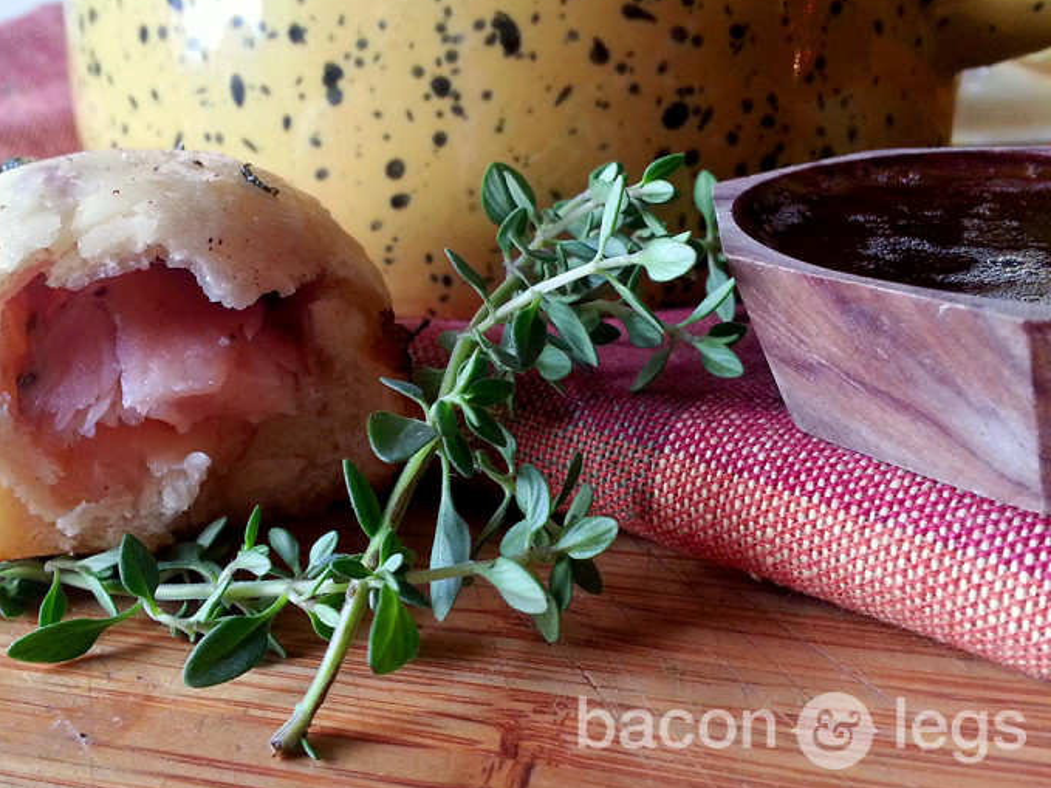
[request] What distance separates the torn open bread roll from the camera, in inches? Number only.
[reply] 9.6
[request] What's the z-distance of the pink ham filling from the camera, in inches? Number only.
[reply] 9.6
